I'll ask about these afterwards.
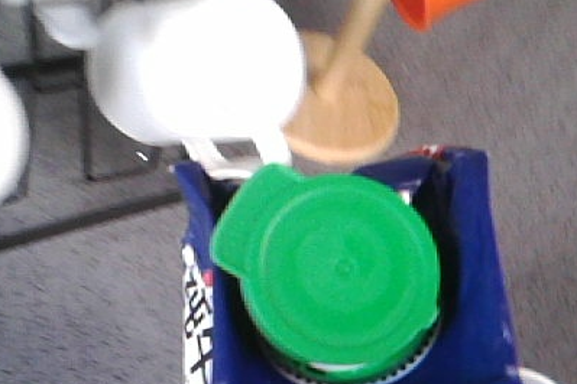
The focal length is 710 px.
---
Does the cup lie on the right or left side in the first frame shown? Left
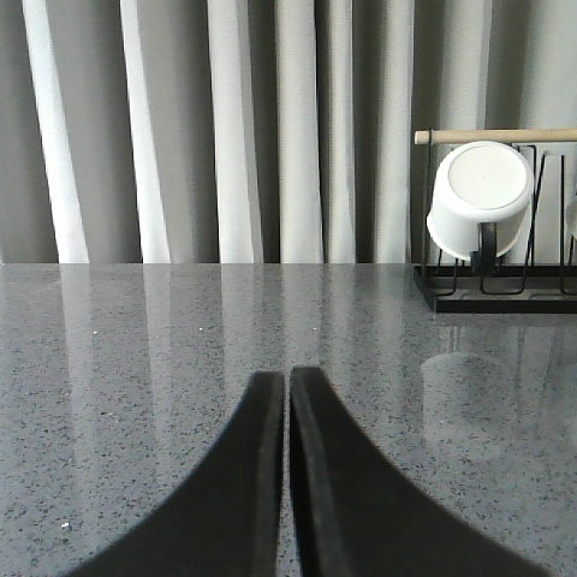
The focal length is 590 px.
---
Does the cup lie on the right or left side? Right
